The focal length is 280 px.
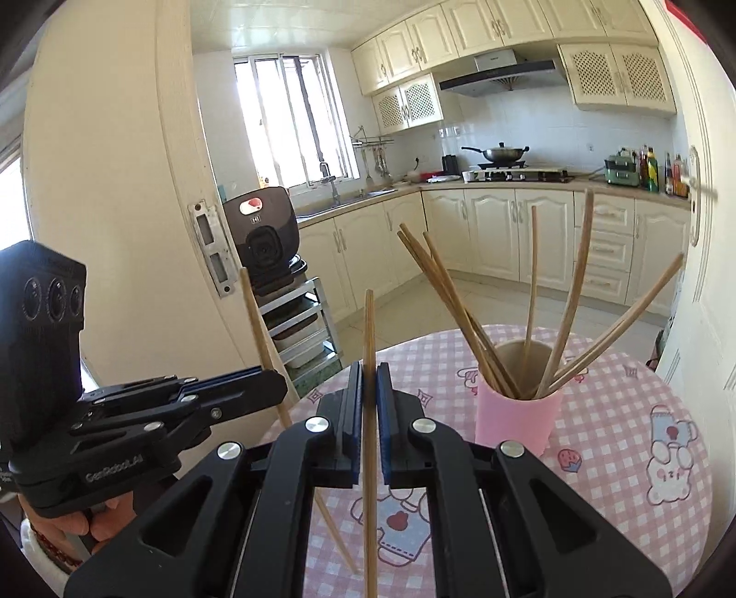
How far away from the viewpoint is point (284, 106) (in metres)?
1.90

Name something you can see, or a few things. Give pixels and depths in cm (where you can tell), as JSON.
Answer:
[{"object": "pink checked cloth", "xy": [621, 414]}, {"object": "pink cup", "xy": [518, 419], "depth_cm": 18.4}, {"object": "curved cream wall", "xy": [115, 207]}]

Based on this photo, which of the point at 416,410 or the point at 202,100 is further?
the point at 202,100

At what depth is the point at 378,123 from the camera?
2382 mm

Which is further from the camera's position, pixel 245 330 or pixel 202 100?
pixel 202 100

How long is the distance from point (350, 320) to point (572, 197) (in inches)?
64.93

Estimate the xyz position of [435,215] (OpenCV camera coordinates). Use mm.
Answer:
(536, -665, 2129)

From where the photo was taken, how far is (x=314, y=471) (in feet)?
0.21

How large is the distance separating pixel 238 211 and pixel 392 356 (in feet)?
2.06

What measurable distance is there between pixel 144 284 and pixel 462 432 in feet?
1.40

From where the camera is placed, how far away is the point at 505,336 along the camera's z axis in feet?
1.33

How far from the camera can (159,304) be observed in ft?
0.99

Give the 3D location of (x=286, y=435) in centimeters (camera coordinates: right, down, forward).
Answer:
(-2.3, 3.9, 7.3)

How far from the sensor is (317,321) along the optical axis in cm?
102.6

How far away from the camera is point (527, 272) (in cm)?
173.4

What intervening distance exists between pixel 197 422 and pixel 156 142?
1.193ft

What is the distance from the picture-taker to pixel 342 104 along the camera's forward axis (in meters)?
2.12

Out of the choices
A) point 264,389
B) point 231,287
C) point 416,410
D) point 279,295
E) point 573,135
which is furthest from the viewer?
point 573,135
